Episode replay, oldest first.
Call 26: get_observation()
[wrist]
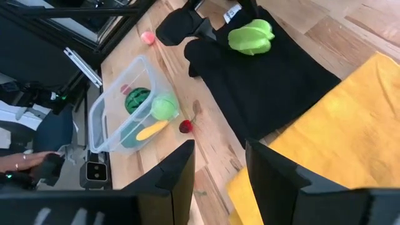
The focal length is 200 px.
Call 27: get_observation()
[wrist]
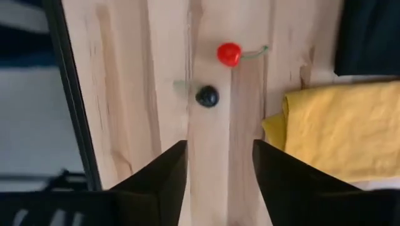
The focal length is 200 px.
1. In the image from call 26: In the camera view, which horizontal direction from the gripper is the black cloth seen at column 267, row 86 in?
Right.
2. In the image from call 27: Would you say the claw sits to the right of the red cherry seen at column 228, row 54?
No.
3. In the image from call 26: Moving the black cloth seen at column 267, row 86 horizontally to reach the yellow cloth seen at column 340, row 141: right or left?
Right.
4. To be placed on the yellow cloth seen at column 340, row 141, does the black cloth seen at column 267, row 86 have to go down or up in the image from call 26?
Down.
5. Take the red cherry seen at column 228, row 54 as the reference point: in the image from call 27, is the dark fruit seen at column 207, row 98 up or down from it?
Down.
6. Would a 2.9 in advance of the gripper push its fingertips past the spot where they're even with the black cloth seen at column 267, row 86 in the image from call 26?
No.
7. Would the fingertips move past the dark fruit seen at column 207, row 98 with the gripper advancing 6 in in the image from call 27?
Yes.
